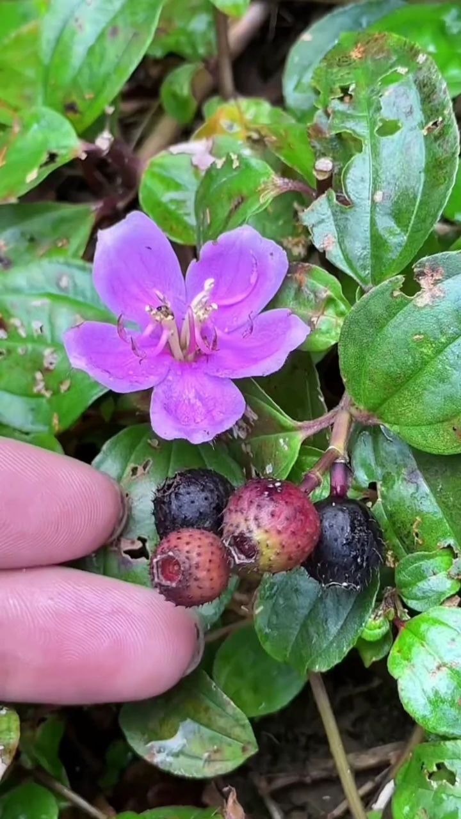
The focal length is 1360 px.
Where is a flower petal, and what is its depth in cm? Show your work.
Pixel: (137, 269)
Edges: (118, 222), (180, 322)
Apparent size = sqrt((180 - 118)^2 + (322 - 222)^2) = 118 px
Actual size ≈ 1.6 cm
Depth = focal length * actual size / apparent size = 1360 * 1.6 / 118 = 18.4 cm
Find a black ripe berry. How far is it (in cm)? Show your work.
Pixel: (346, 544)
Edges: (344, 587), (347, 498)
Apparent size = sqrt((347 - 344)^2 + (587 - 498)^2) = 89 px
Actual size ≈ 1.1 cm
Depth = focal length * actual size / apparent size = 1360 * 1.1 / 89 = 16.8 cm
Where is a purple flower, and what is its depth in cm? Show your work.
Pixel: (186, 324)
Edges: (67, 331), (300, 342)
Apparent size = sqrt((300 - 67)^2 + (342 - 331)^2) = 233 px
Actual size ≈ 3.1 cm
Depth = focal length * actual size / apparent size = 1360 * 3.1 / 233 = 18.1 cm
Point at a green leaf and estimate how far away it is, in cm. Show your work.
Pixel: (385, 154)
Edges: (375, 284), (392, 36)
Apparent size = sqrt((392 - 375)^2 + (284 - 36)^2) = 249 px
Actual size ≈ 3.2 cm
Depth = focal length * actual size / apparent size = 1360 * 3.2 / 249 = 17.5 cm
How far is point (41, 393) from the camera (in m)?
0.191
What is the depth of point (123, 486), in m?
0.188
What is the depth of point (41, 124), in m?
0.199
